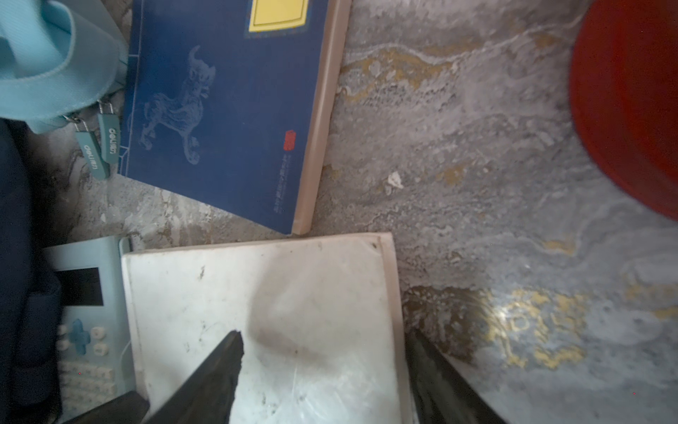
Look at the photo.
Sliding the light-blue calculator at (92, 312) away from the white Robinson Crusoe book at (274, 312)? Push it right or left, as the camera sees it?
left
First claim: the light-blue calculator at (92, 312) is not nearer the camera than the white Robinson Crusoe book at (274, 312). Second claim: the white Robinson Crusoe book at (274, 312) is not nearer the camera than the light-blue calculator at (92, 312). Which is accurate, the first claim or the second claim?
the first claim
If this photo were flipped top-to-bottom, on which side would the light-blue calculator at (92, 312) appear, right or left?
left
Making a collage where they overlap and the real depth order is kept, which of the white Robinson Crusoe book at (274, 312) or the light-blue calculator at (92, 312) goes in front?
the white Robinson Crusoe book
